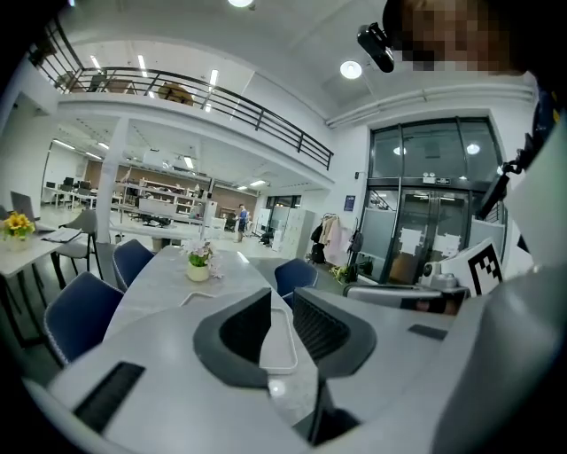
Question: Looking at this photo, what's the depth of the tray @ (x=282, y=341) (metres)? Leave out the unit.
Answer: 0.35

Question: Which is nearer to us in this shot, the spot at pixel (x=382, y=227) or the spot at pixel (x=271, y=191)?
Answer: spot at pixel (x=382, y=227)

Question: what depth is the spot at pixel (x=286, y=163) at
Give it in metres. Leave out the unit.
Answer: 3.08

Question: whats closer to the camera the spot at pixel (x=185, y=133) or the spot at pixel (x=351, y=262)
Answer: spot at pixel (x=185, y=133)

Question: Give the depth of the spot at pixel (x=384, y=242) relative to the camera. Give it in metres. Leave out the unit.
Answer: 2.85

Question: I need the actual distance from the tray @ (x=282, y=341) to the spot at pixel (x=185, y=133), not the on-screen one. Give it in metres. Leave out the unit.
Answer: 3.27

Question: Depth to the spot at pixel (x=380, y=163), please. Give it in metres. Leave out the unit.
Answer: 3.12

Question: Using depth, how far is the spot at pixel (x=271, y=191) from the spot at pixel (x=286, y=163) (metres)? Leave out the unit.
Answer: 2.83

